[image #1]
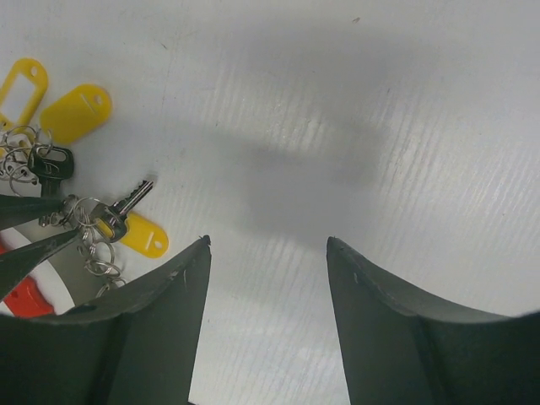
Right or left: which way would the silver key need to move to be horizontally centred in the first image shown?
Right.
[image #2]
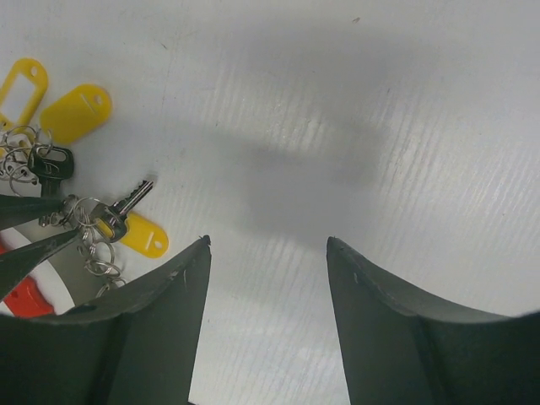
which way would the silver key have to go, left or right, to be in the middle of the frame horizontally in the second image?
Right.
